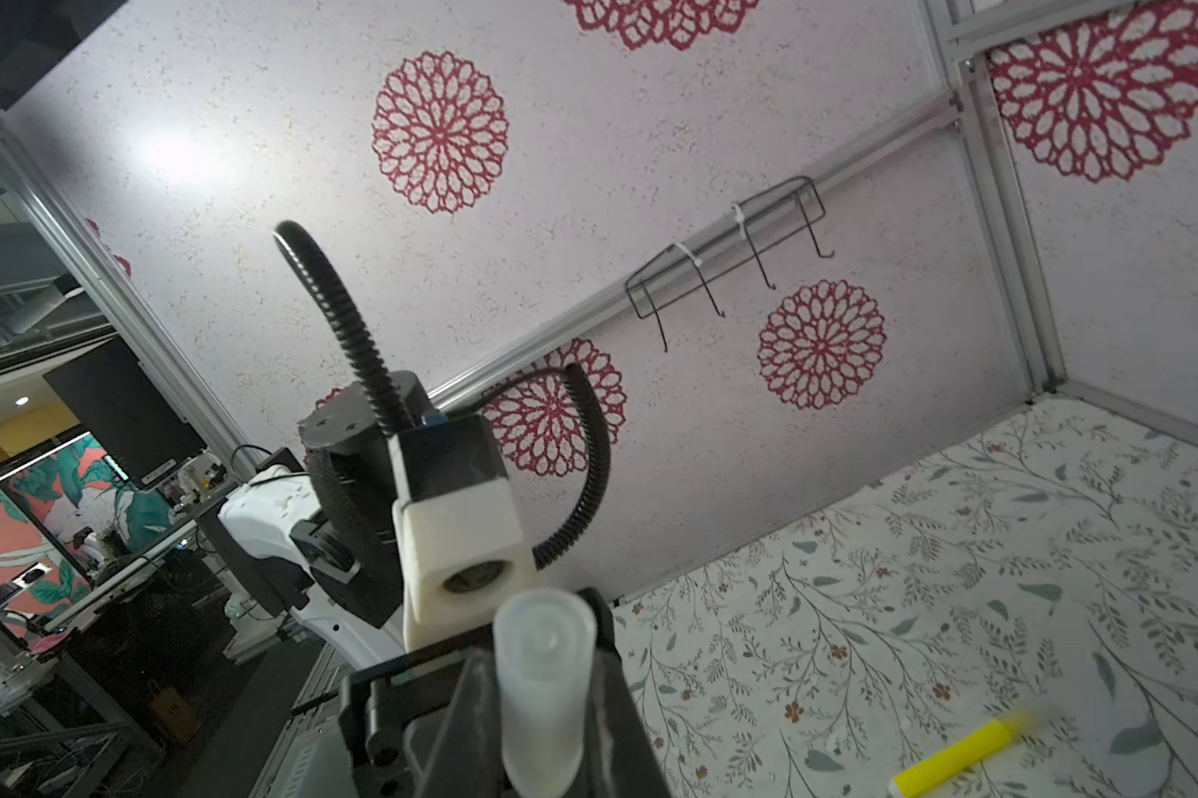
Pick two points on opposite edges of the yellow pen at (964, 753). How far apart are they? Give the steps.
Actual size: about 13.4 cm
Edge pixels: (894, 794), (1043, 708)
Size in pixels = sqrt((1043 - 894)^2 + (794 - 708)^2) = 172 px
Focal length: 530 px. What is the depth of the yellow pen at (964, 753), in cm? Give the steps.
Distance = focal length * actual size / size in pixels = 530 * 13.4 / 172 = 41.3 cm
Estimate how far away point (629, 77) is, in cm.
63.4
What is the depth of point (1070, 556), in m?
0.50
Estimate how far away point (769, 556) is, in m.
0.69
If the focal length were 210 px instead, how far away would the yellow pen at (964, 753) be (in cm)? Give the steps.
Distance = focal length * actual size / size in pixels = 210 * 13.4 / 172 = 16.4 cm
